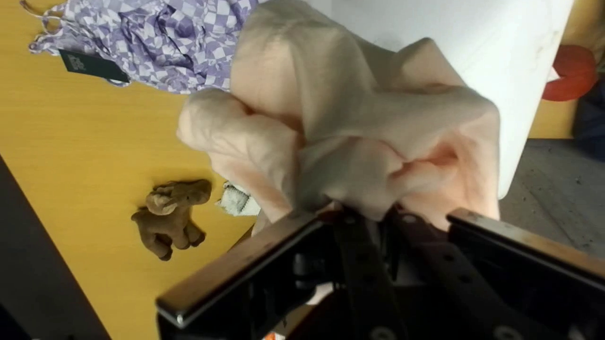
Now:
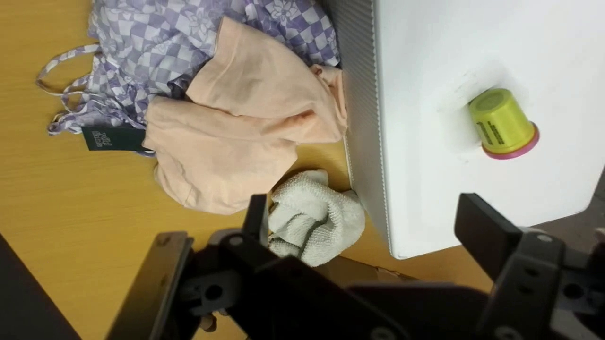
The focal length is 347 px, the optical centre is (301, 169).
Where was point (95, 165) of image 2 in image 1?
[71, 88]
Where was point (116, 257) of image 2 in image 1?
[88, 177]
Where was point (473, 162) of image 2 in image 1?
hidden
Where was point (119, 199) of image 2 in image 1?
[91, 123]
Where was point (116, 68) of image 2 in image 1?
out of view
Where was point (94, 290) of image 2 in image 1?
[68, 204]
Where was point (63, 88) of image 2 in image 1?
[43, 11]
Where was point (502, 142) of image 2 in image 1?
hidden
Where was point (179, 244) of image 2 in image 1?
on the gripper
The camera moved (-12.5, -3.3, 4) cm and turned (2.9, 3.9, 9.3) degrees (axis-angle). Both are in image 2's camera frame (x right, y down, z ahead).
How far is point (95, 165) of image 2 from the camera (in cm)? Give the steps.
In image 1: (71, 88)
Lens distortion: small
With the camera's turn undone = (71, 88) rotated by (-2.9, -3.9, -9.3) degrees = (28, 144)
Parallax in x = 28 - 95 = -67 px
Pixels from centre = 28 - 301 = -273 px
Depth = (focal length * move right - pixels from centre * move ahead) / parallax = (347 * (-12.5) - (-273) * 4) / (-67) = (-4337.5 - (-1092)) / (-67) = -3245.5 / (-67) = 48.4 cm
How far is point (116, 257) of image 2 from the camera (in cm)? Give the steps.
In image 1: (88, 177)
Lens distortion: small
With the camera's turn undone = (88, 177) rotated by (-2.9, -3.9, -9.3) degrees = (59, 233)
Parallax in x = 59 - 116 = -57 px
Pixels from centre = 59 - 301 = -242 px
Depth = (focal length * move right - pixels from centre * move ahead) / parallax = (347 * (-12.5) - (-242) * 4) / (-57) = (-4337.5 - (-968)) / (-57) = -3369.5 / (-57) = 59.1 cm
